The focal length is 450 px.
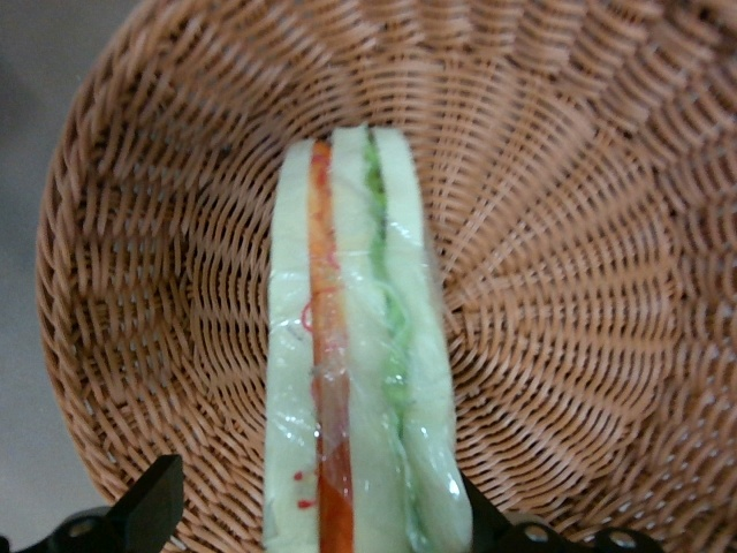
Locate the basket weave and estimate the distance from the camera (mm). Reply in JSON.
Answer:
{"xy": [576, 232], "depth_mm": 177}

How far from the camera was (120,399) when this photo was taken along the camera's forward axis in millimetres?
192

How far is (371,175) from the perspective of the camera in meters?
0.143

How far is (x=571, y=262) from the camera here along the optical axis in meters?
0.180

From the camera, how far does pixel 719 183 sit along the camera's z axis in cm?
15.4

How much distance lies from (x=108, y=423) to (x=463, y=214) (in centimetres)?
17.3

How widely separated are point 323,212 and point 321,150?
28 millimetres

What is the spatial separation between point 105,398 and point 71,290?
0.048 m

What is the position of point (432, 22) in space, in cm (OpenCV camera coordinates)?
(2.3, -9.6, 16.5)

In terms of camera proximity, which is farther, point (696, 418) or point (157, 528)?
point (696, 418)

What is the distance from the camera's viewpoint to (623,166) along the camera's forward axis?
0.171m

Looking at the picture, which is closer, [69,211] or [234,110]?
[69,211]

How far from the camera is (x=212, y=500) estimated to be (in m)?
0.203

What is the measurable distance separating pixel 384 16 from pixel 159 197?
11.6cm

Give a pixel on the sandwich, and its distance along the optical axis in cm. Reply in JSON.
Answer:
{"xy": [357, 379], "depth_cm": 11.9}

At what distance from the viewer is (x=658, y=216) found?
0.173m

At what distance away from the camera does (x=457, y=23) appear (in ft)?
0.537

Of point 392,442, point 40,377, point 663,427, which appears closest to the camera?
point 392,442

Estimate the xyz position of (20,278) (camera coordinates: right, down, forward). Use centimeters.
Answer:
(-18.6, -0.2, 23.5)
